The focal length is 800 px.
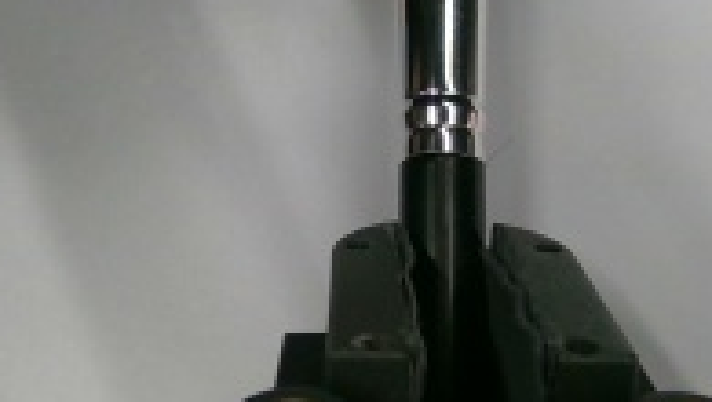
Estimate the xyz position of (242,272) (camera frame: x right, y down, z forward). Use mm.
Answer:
(-19, 12, 137)

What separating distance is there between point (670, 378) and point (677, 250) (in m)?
0.02

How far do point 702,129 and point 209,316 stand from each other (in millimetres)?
92

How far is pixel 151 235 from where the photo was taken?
0.14 m

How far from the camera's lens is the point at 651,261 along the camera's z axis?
0.13 meters

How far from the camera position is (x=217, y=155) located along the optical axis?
0.15 m

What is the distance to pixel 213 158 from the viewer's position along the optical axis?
5.74 inches

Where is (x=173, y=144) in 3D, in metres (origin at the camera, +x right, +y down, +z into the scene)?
(-0.034, -0.010, 0.148)

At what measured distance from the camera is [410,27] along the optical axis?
0.327 feet

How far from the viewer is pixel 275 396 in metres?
0.07

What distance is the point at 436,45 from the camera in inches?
3.84

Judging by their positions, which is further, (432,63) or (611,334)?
(432,63)

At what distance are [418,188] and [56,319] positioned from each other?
7.7 cm

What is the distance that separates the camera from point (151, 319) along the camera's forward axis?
13.6cm

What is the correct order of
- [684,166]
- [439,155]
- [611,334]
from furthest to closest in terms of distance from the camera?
1. [684,166]
2. [439,155]
3. [611,334]

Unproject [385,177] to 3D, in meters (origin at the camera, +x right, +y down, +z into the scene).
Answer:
(0.005, -0.004, 0.141)

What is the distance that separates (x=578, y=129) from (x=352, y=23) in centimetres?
4.7

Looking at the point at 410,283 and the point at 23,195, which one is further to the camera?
the point at 23,195

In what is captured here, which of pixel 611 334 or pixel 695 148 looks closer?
pixel 611 334

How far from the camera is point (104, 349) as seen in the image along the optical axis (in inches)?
5.31

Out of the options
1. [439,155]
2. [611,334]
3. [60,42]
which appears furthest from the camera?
[60,42]

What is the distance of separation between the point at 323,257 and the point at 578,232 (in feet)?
0.14
